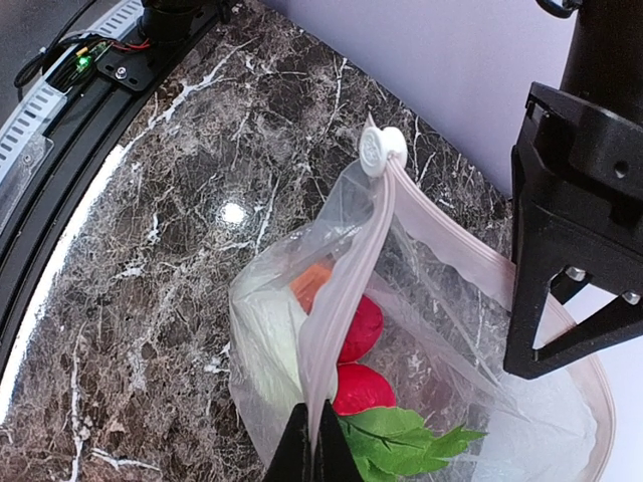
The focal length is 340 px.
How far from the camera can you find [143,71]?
0.328 meters

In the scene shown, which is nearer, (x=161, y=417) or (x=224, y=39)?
(x=161, y=417)

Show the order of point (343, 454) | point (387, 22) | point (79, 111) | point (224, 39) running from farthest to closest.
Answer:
point (387, 22) > point (224, 39) > point (79, 111) > point (343, 454)

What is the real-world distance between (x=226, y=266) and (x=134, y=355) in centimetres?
13.3

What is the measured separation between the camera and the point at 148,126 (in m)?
0.332

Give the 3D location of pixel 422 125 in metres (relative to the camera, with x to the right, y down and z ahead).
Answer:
(0.193, -0.205, 0.561)

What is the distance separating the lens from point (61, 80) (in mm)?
286

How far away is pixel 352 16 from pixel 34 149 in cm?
48.7

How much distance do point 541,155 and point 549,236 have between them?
0.89 inches

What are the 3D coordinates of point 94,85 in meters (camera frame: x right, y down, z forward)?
(-0.244, -0.174, 0.305)

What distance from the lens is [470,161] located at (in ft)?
2.201

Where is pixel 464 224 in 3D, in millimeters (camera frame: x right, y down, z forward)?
(267, -30, 564)

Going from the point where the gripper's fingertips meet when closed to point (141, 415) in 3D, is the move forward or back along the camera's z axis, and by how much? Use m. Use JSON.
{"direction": "forward", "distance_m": 0.182}

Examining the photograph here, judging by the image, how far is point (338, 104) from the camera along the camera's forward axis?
471 millimetres

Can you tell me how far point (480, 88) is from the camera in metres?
0.508

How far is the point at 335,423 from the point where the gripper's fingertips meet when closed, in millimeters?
18

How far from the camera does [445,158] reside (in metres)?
0.573

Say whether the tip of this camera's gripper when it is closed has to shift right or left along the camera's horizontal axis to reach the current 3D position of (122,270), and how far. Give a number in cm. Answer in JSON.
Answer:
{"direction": "left", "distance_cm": 18.4}

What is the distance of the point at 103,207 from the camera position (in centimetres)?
29.7

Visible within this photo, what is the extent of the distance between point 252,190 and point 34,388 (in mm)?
314

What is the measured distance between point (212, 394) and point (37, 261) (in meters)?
0.218

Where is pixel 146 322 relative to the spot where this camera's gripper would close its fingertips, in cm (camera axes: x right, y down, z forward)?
(-16.0, 2.6, 20.5)

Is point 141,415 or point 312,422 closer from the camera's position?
point 312,422

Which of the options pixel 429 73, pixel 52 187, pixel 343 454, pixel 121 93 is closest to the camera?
pixel 343 454

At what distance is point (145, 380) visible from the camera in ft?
0.940

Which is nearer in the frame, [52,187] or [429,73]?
[52,187]

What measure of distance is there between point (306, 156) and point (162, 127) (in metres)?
0.181
